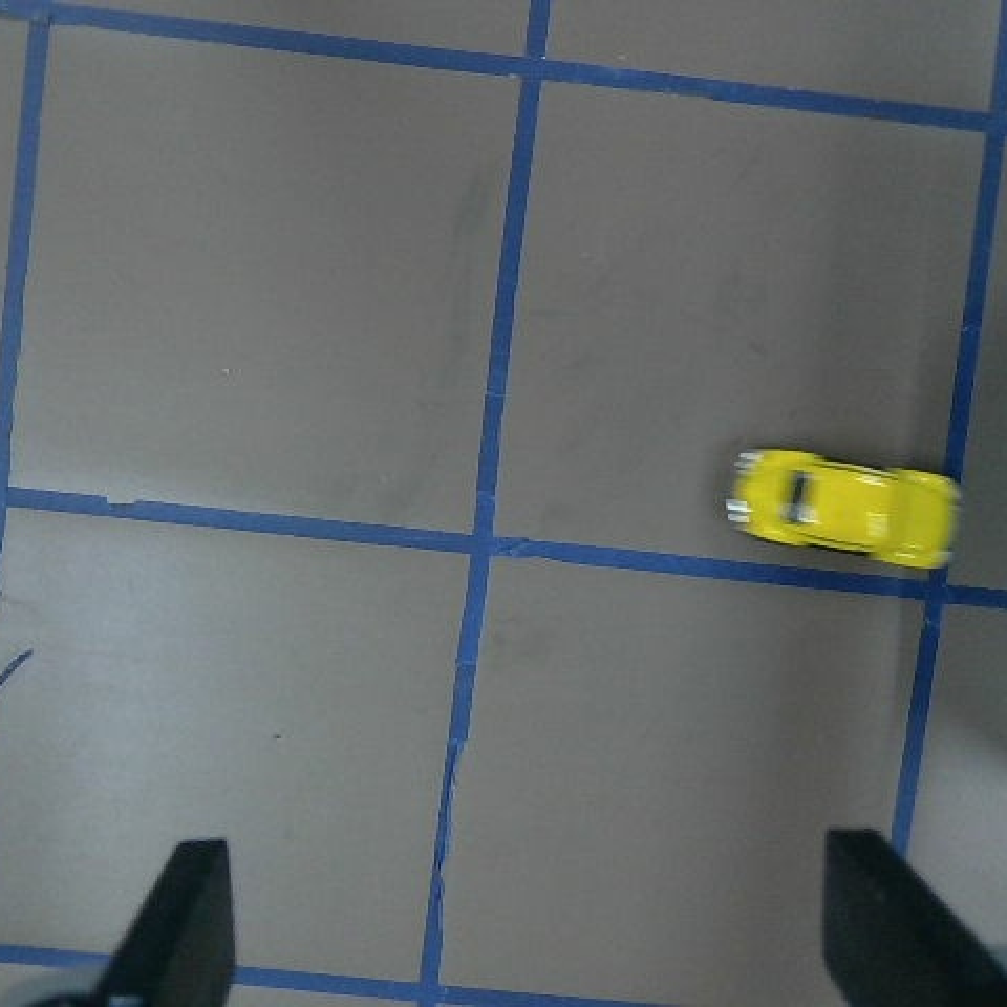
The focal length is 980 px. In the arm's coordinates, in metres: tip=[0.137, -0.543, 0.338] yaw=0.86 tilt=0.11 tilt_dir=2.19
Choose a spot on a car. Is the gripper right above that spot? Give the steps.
Car: pixel (796, 498)
Where the gripper would land: (458, 614)
Offset right in the picture ≈ 0.169 m
Offset up in the picture ≈ 0.056 m
Picture right, in the arm's axes = (cos(yaw), sin(yaw)) = (cos(0.86), sin(0.86)) = (0.652, 0.758)
Picture up, in the arm's axes = (-sin(yaw), cos(yaw)) = (-0.758, 0.652)
Move = offset right · picture right + offset up · picture up = 0.169 · (0.652, 0.758) + 0.056 · (-0.758, 0.652) = (0.068, 0.165) m
New position = tip + move = (0.137, -0.543) + (0.068, 0.165) = (0.205, -0.378) m
Distance to move = √(0.068² + 0.165²) = 0.178 m
Lined up (within 0.02 m)? 0.178 ≥ 0.02, so no
